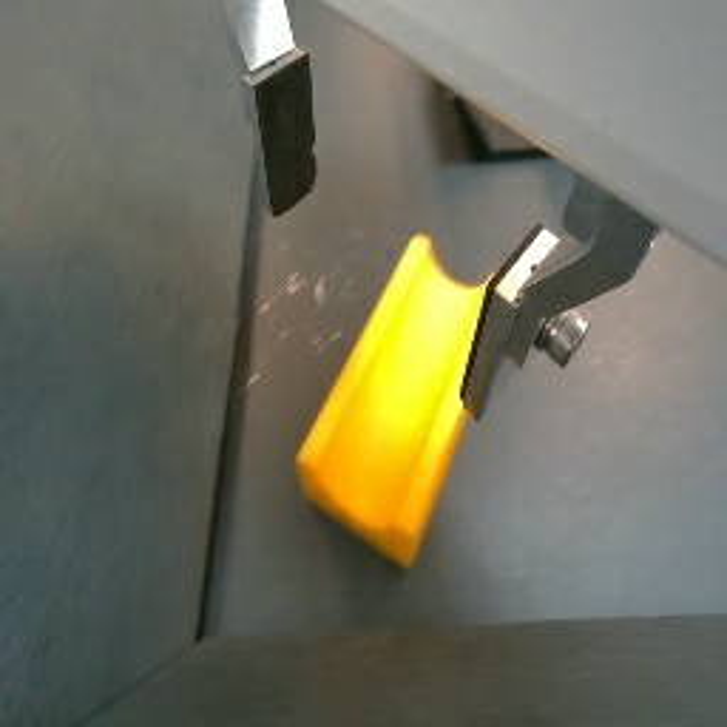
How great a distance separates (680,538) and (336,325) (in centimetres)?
16.0

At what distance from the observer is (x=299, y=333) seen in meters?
0.224

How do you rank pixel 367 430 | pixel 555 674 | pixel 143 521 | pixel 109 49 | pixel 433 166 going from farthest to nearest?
1. pixel 433 166
2. pixel 109 49
3. pixel 367 430
4. pixel 143 521
5. pixel 555 674

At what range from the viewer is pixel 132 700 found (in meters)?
0.129

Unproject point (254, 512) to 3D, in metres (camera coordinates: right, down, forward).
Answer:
(-0.042, 0.046, 0.183)

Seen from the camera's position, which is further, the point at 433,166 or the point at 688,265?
the point at 433,166

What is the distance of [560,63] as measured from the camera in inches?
2.45

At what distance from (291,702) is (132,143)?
194 millimetres

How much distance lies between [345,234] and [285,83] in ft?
0.394

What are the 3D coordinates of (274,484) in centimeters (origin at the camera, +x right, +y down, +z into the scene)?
(-3.5, 3.9, 18.9)

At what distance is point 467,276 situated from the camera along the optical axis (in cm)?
23.5

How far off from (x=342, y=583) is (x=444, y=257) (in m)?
0.140

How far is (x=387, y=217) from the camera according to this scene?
259mm

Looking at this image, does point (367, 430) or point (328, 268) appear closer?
point (367, 430)

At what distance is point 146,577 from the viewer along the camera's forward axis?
0.149 m

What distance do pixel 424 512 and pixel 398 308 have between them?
7.1 centimetres

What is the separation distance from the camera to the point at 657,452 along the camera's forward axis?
7.31 inches

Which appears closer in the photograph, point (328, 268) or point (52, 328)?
point (52, 328)

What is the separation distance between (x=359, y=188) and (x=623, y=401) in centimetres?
16.8

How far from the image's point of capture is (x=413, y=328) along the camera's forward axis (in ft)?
0.656

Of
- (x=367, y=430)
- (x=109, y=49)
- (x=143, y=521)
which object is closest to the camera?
(x=143, y=521)

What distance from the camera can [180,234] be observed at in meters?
0.210

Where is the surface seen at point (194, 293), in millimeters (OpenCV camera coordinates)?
(-74, -24, 204)
